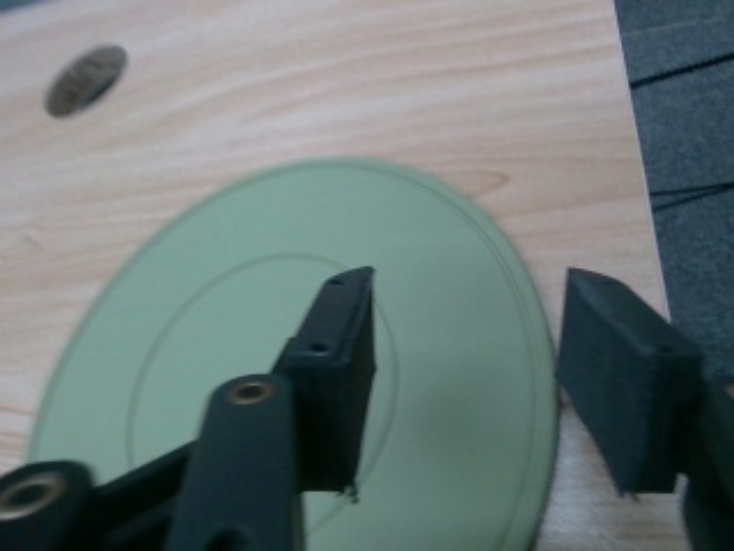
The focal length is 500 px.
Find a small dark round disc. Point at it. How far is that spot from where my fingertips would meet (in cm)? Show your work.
Where the fingertips would meet: at (465, 304), depth ≈ 11.2 cm
Small dark round disc: at (83, 79), depth ≈ 26.3 cm
Ahead = object depth − fingertip depth = 26.3 − 11.2 = 15.1 cm
Right of the fingertips ≈ -19.1 cm
Down from the fingertips ≈ -11.1 cm
Distance = √(ahead² + right² + down²) = √(15.1² + (-19.1)² + (-11.1)²) = 26.8 cm
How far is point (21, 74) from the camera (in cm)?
27.2
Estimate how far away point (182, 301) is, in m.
0.160
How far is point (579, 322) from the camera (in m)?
0.087
